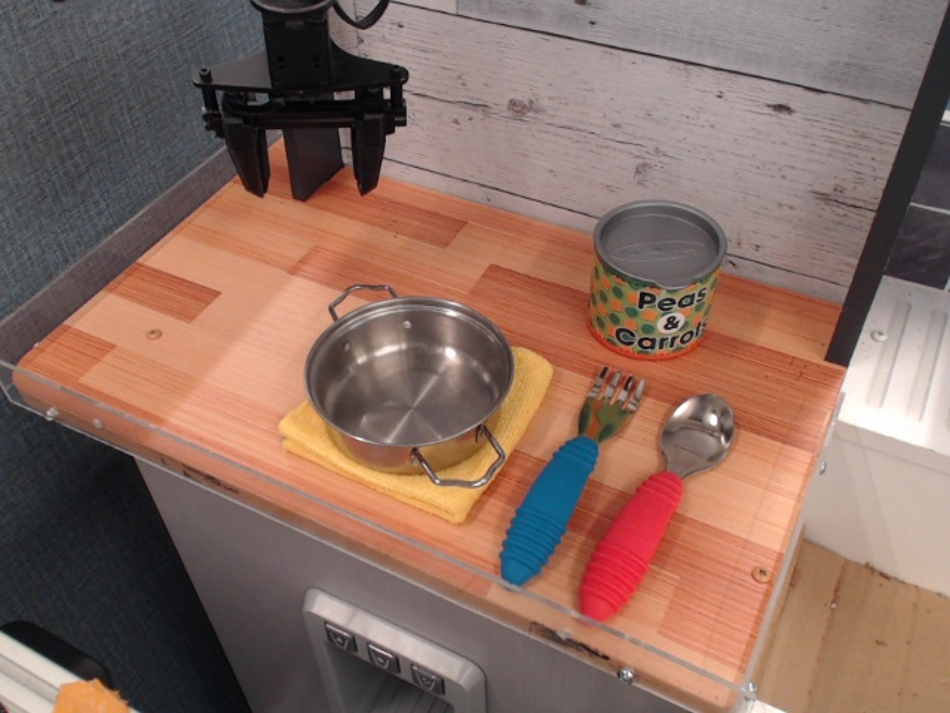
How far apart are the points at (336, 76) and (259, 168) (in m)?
0.063
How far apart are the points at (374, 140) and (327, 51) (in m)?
0.052
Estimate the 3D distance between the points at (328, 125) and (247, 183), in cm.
5.3
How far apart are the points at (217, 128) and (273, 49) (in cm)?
5.8
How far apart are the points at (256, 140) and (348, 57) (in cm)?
6.2
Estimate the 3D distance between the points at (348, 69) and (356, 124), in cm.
2.7
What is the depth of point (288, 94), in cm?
43.4
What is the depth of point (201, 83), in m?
0.432
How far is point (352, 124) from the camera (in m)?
0.453
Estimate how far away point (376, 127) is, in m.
0.452
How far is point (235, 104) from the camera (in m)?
0.443
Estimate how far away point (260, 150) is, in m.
0.473
